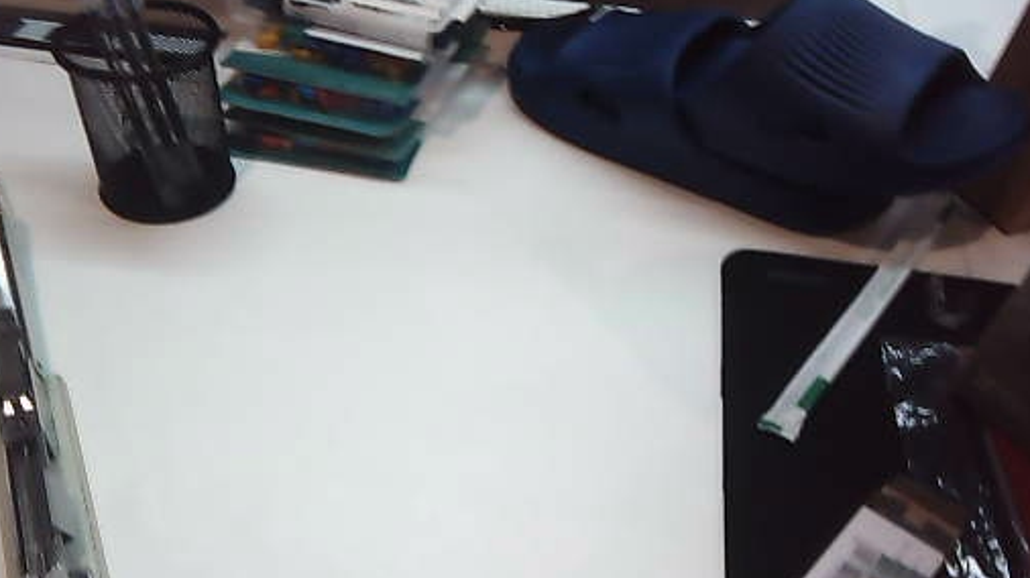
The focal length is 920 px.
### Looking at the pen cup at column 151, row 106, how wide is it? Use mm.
roughly 77 mm

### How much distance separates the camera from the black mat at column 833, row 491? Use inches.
roughly 16.8 in

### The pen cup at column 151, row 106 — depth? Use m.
roughly 0.508 m

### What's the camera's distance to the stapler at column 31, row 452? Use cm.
roughly 40.2 cm

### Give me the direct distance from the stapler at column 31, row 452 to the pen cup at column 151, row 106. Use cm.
roughly 21.3 cm

